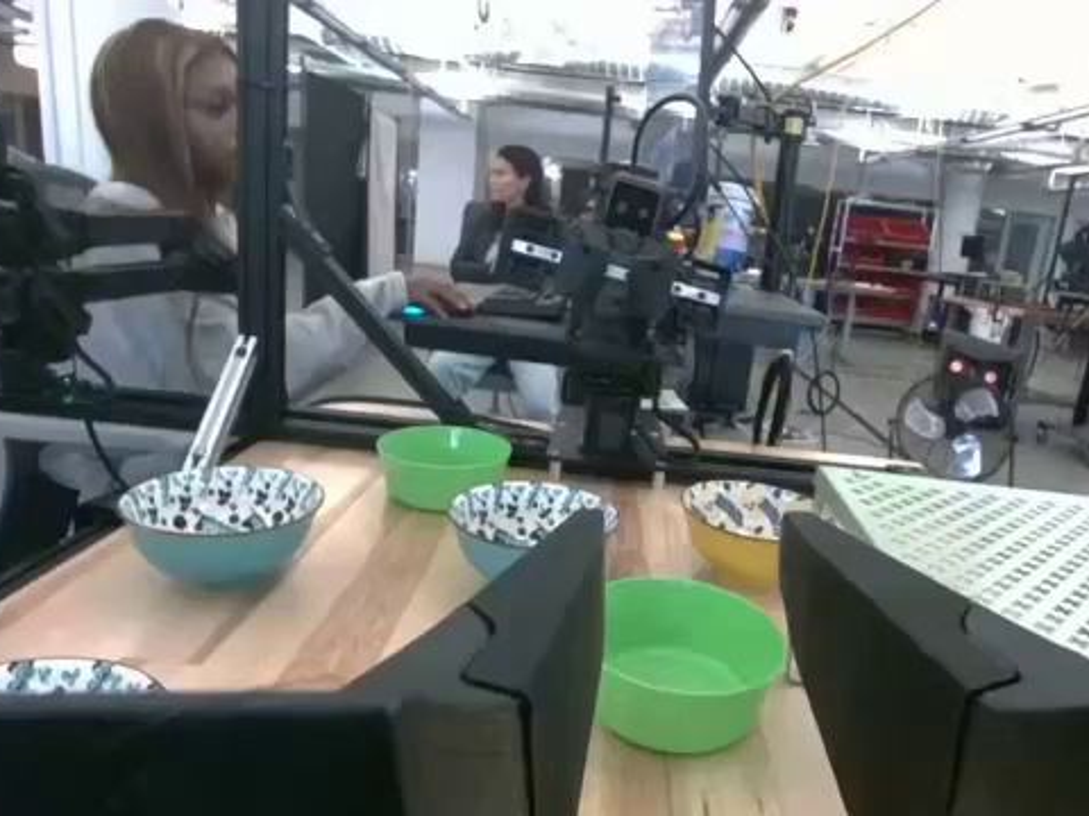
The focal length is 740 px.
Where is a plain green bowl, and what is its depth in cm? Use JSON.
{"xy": [434, 477], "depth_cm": 61.6}
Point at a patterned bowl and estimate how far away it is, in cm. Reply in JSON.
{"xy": [507, 513], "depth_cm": 56.5}
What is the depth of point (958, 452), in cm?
366.3
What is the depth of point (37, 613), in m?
0.426
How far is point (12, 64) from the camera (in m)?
3.150
